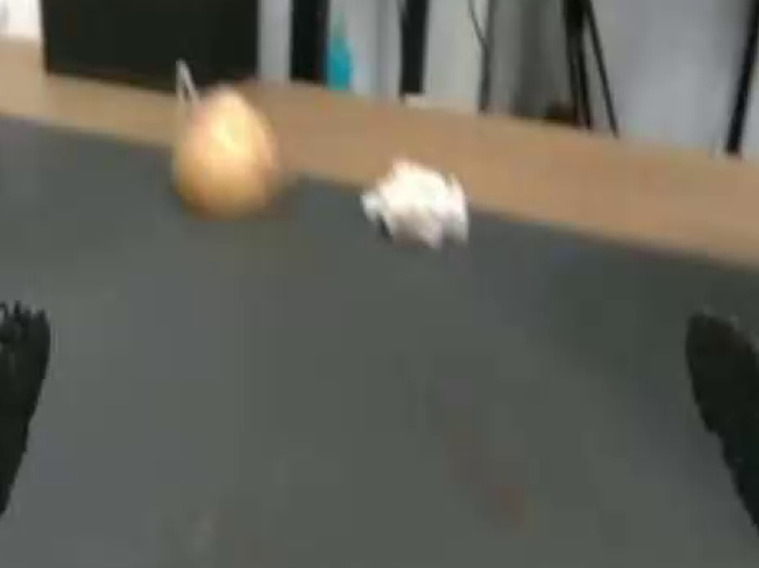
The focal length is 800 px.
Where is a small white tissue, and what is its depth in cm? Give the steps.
Pixel: (421, 206)
Edge pixels: (369, 189), (467, 222)
Size in pixels = sqrt((467 - 369)**2 + (222 - 189)**2) = 103 px
Actual size ~ 6.9 cm
Depth = focal length * actual size / size in pixels = 800 * 6.9 / 103 = 53.6 cm
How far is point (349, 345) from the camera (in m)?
0.417
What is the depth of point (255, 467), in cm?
33.3
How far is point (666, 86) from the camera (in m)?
2.885
